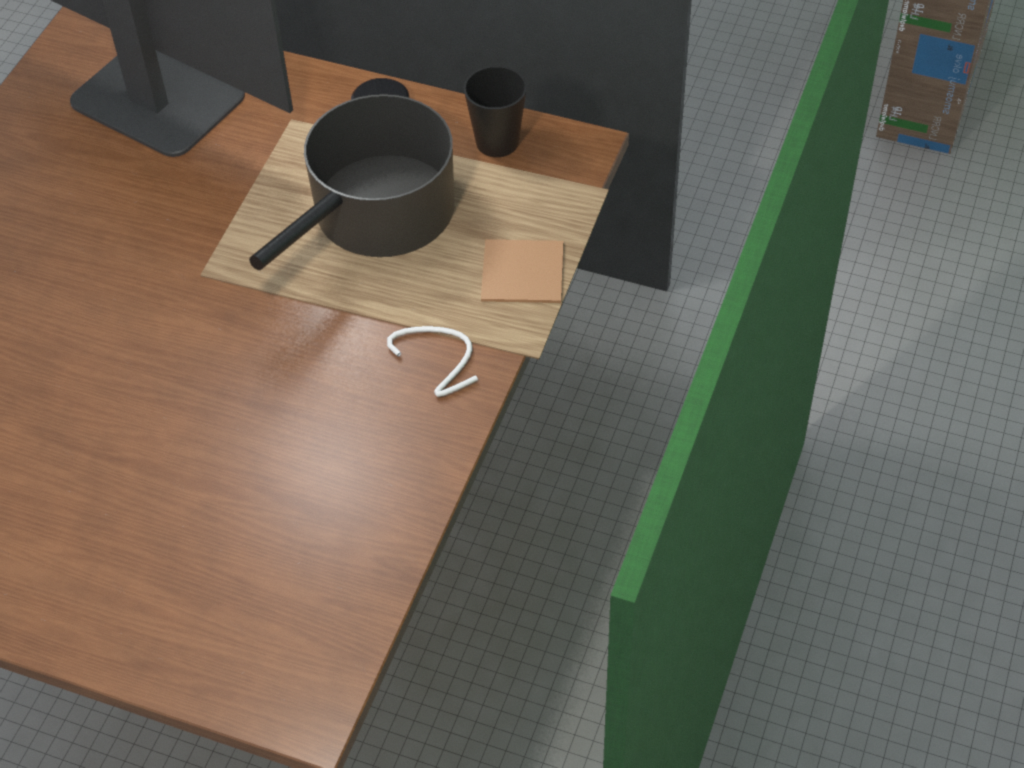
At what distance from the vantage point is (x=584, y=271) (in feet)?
10.328

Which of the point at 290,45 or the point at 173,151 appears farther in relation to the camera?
the point at 290,45

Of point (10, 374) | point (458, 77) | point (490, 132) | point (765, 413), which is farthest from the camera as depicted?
point (458, 77)

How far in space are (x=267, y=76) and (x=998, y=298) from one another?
1.453m

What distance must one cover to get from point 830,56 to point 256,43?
2.859ft

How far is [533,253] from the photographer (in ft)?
7.612

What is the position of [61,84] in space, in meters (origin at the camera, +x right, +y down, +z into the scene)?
(-0.672, -0.447, 2.560)

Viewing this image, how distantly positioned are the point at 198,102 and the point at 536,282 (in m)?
0.609

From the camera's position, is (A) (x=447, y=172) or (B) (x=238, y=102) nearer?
(A) (x=447, y=172)

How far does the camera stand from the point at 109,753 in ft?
8.471

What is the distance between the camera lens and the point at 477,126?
2401 mm

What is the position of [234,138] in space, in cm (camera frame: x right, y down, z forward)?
(-40.1, -35.5, 248.1)

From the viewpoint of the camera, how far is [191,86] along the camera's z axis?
253.6 centimetres

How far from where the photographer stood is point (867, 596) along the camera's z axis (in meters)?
2.717

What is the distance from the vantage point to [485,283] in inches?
90.14

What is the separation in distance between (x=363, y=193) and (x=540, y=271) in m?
0.289

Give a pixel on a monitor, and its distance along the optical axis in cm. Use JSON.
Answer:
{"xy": [175, 90], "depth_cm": 253.1}

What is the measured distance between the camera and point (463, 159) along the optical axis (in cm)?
244.0
